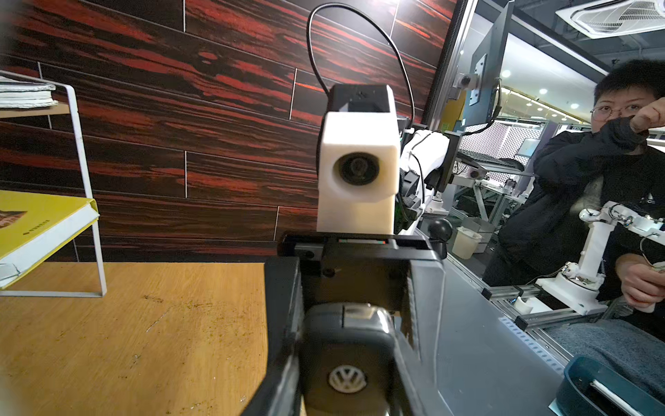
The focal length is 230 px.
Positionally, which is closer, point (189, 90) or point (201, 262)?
point (189, 90)

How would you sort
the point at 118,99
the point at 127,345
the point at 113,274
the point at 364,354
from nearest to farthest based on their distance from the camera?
the point at 364,354 → the point at 127,345 → the point at 118,99 → the point at 113,274

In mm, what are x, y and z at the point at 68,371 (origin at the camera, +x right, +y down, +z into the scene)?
(-398, 218, 338)

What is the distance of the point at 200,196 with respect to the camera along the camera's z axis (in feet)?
1.890

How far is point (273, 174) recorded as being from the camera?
0.620 metres

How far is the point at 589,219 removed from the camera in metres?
0.723

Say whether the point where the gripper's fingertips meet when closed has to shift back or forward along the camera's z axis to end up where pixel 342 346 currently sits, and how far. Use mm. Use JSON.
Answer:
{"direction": "back", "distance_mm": 27}

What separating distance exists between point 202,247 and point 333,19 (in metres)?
0.623

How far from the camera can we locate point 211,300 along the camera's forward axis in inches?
19.81

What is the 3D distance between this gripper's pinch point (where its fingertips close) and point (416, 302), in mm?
52

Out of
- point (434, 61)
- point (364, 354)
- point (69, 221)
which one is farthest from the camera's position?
point (434, 61)

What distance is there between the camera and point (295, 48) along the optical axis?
53.2cm

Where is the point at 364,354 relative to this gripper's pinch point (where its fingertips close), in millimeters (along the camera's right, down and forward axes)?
(7, -10, -26)

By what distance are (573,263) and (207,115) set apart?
3.925ft

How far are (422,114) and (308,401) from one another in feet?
2.562

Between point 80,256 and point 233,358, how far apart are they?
46.2cm

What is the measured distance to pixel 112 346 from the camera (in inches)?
14.90

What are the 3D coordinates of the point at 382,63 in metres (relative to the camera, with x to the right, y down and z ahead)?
(0.110, -0.364, 0.615)

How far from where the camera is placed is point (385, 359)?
0.070 metres

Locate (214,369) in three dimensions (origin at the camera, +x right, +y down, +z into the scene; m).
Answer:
(-0.209, 0.246, 0.384)

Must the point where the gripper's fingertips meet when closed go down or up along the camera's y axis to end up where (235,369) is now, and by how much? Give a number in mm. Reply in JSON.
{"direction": "down", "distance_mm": 201}

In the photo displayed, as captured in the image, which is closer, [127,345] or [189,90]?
[127,345]

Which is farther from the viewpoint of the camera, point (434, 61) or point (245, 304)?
point (434, 61)

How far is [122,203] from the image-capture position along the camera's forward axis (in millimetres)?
524

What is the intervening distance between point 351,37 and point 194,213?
0.562 meters

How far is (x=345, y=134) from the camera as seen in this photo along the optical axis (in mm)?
107

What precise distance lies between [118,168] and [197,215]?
0.176 metres
